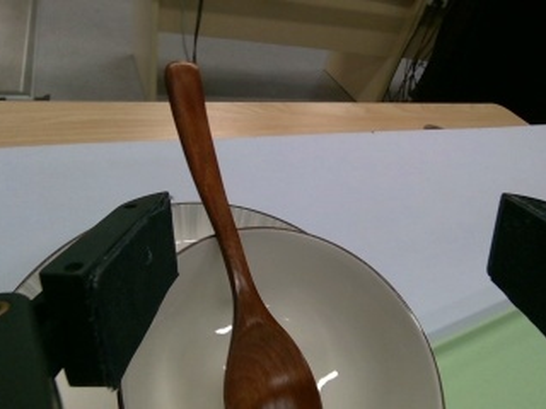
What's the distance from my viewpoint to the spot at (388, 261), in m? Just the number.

0.277

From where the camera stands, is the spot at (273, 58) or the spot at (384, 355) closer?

spot at (384, 355)

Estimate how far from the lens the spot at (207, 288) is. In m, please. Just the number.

0.160

